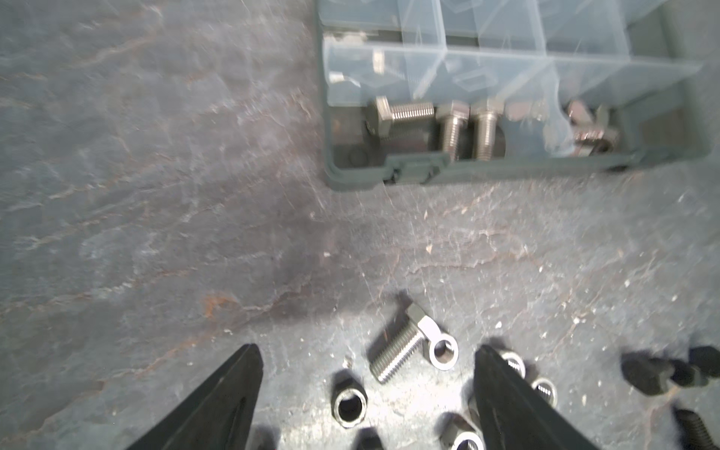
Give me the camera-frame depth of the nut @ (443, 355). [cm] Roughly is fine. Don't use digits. Eighteen centimetres.
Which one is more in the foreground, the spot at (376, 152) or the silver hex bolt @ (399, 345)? The silver hex bolt @ (399, 345).
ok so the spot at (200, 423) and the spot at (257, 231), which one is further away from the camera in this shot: The spot at (257, 231).
